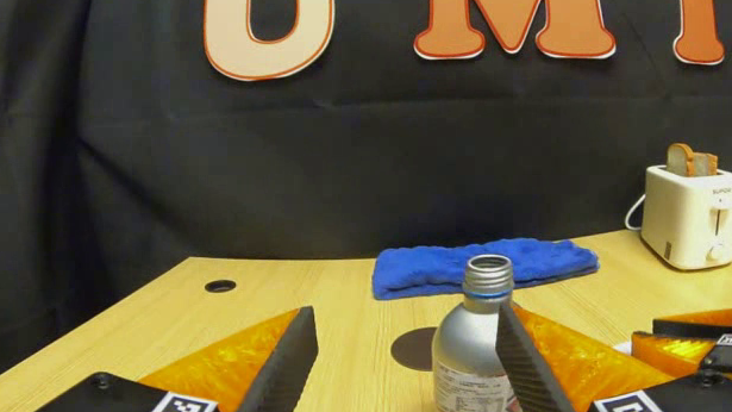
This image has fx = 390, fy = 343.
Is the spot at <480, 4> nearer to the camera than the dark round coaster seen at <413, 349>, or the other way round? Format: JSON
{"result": "dark round coaster seen at <413, 349>"}
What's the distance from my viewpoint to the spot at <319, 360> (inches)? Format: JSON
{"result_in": 15.3}
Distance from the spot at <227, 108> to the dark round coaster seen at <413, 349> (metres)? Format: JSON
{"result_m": 0.527}
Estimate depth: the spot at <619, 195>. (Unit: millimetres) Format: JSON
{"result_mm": 613}
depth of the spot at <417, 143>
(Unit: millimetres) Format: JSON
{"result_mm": 612}
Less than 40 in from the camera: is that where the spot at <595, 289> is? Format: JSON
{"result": true}
